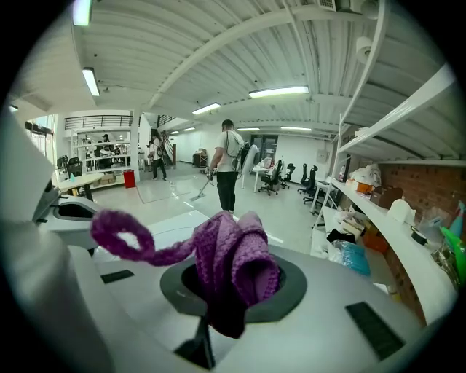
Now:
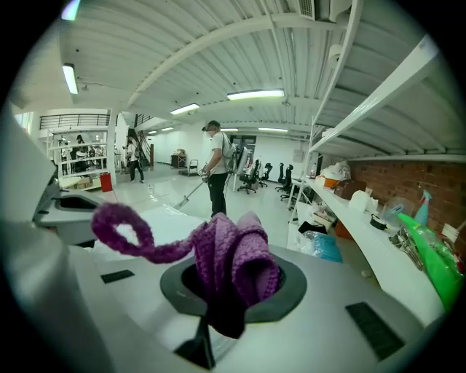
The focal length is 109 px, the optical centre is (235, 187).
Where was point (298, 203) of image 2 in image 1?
[324, 208]
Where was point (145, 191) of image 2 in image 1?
[167, 189]
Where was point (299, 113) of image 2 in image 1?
[323, 111]
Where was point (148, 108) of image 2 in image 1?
[169, 108]
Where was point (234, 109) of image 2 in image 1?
[256, 108]
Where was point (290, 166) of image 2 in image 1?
[315, 167]
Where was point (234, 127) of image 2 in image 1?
[256, 127]
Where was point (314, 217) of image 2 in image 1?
[343, 224]
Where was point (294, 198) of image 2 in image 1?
[318, 202]
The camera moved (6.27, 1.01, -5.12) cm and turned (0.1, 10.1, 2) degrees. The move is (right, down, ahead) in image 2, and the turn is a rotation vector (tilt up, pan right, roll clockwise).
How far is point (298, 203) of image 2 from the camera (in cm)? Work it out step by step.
Same point in image 1: (324, 208)
Lens distortion: too large to triangulate
Depth by eye ≈ 161.3 cm
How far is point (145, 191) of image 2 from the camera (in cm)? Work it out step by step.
Same point in image 1: (167, 189)
Lens distortion: too large to triangulate
Depth by eye ≈ 269.9 cm
